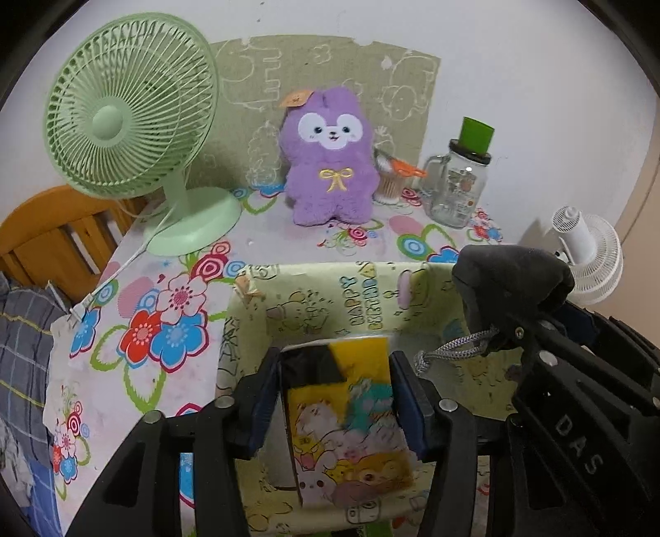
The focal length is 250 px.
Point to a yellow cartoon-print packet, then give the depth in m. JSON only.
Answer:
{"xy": [351, 429], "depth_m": 0.089}

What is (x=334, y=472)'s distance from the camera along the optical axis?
80mm

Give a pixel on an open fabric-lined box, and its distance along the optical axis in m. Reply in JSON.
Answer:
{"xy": [330, 297], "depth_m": 0.185}

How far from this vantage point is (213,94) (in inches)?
6.71

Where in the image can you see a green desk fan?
(136, 123)

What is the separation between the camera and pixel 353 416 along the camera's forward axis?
0.091m

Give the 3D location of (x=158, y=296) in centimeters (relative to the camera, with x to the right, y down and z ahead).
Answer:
(-21.3, 1.0, 25.8)

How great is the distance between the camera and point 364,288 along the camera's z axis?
0.602ft

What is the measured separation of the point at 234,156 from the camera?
38.4 cm

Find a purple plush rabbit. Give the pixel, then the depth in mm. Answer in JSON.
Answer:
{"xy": [330, 161], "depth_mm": 308}

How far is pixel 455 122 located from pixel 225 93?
41.5 cm

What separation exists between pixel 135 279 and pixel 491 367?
1.357 feet

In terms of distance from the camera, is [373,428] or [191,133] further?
[191,133]

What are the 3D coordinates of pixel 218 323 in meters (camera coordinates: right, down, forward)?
(-0.120, 0.036, 0.245)

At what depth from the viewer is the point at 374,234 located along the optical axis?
0.357 metres

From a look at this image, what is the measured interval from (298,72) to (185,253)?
12.91 inches

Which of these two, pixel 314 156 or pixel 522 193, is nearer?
pixel 314 156

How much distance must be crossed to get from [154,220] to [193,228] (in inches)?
3.64

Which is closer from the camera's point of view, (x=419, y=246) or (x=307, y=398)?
(x=307, y=398)

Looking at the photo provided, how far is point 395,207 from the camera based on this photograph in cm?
41.2

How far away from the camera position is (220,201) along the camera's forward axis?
35.7 cm
